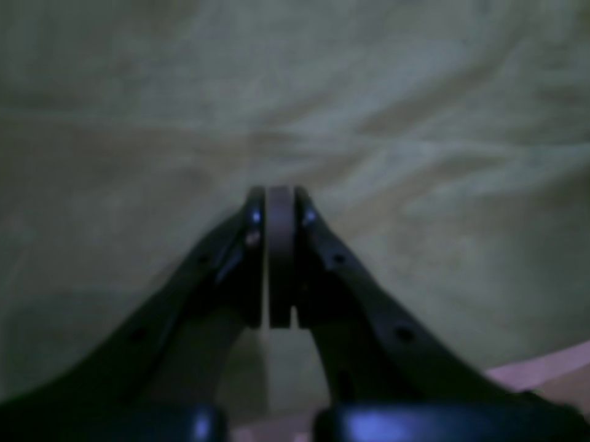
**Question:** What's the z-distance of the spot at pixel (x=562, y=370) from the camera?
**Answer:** ~181 millimeters.

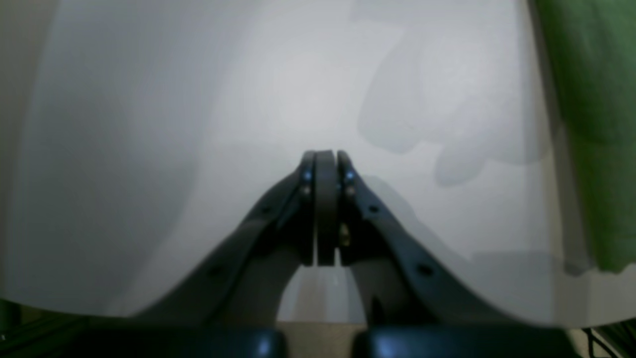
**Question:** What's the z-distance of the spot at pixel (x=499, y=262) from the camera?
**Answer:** ~120 millimeters.

